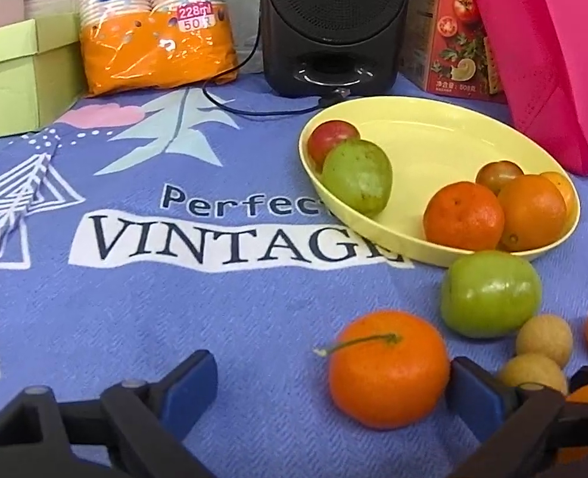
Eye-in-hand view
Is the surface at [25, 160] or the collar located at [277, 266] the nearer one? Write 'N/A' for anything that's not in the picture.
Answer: N/A
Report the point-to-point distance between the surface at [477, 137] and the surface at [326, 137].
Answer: 14.1 cm
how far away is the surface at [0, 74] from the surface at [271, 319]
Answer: 30.3 cm
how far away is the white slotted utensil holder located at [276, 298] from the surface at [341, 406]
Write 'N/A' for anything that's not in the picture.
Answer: N/A
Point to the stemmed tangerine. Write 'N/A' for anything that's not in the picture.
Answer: [388, 369]
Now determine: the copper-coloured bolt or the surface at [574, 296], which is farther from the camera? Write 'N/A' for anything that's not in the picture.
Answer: N/A
